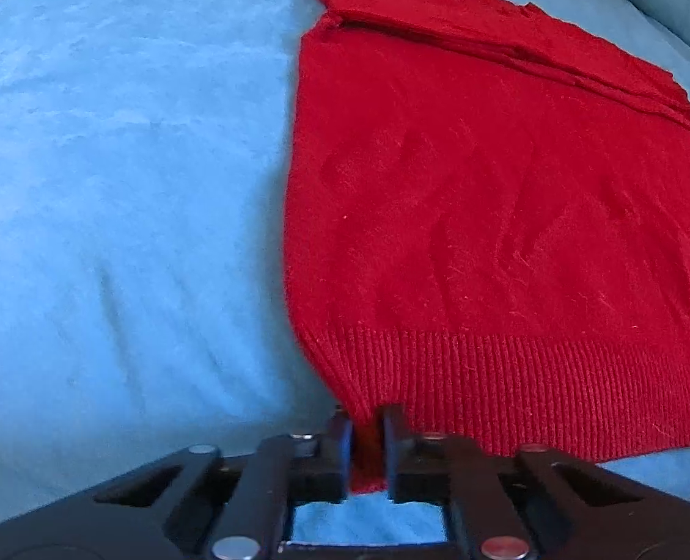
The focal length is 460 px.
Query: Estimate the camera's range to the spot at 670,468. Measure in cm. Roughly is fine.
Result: That's 15 cm.
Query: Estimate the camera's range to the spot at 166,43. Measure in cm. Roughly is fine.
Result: That's 30 cm.
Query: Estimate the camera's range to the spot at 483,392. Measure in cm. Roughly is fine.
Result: That's 16 cm.
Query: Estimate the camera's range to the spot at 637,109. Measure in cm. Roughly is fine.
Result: That's 35 cm.
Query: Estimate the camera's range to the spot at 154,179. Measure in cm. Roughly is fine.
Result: That's 21 cm.
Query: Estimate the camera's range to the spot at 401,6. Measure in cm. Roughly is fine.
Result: That's 38 cm.
